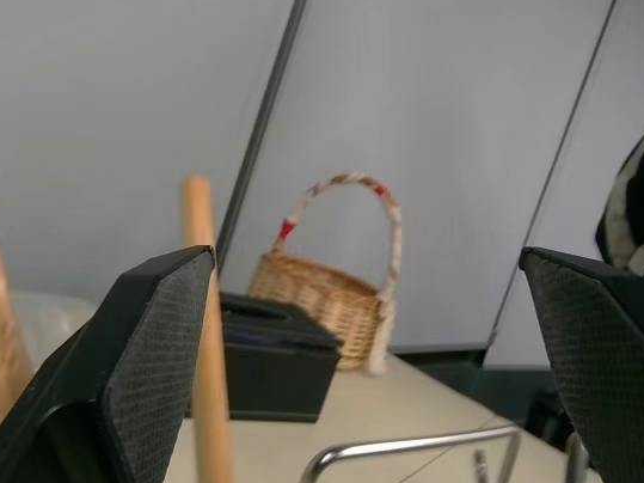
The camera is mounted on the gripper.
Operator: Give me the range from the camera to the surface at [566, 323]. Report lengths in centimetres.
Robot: 8.5 centimetres.
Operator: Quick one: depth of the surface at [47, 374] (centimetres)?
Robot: 6.2 centimetres.
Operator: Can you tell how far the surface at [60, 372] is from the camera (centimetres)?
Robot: 6.1 centimetres.
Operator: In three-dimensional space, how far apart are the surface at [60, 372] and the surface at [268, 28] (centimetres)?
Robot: 90.7 centimetres.
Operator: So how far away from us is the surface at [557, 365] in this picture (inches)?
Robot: 3.5 inches.
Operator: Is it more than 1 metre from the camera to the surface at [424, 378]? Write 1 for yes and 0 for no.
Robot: 0
